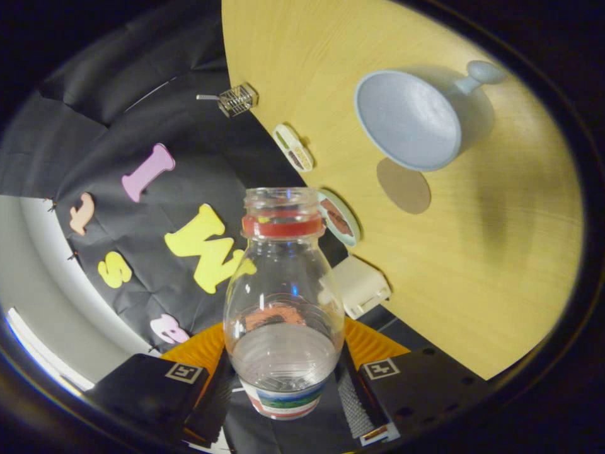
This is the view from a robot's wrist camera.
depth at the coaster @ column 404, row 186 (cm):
26
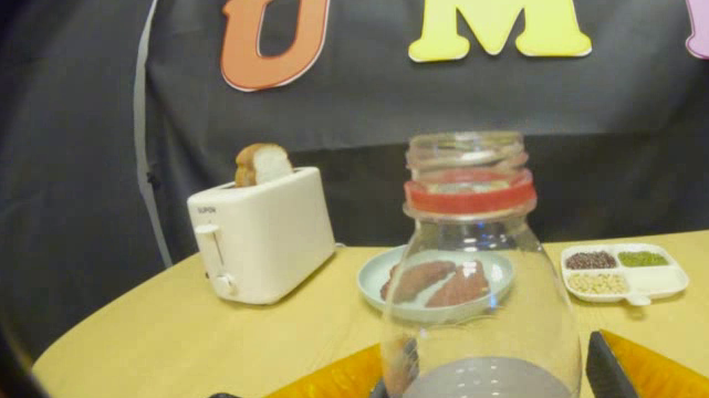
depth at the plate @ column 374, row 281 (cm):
46
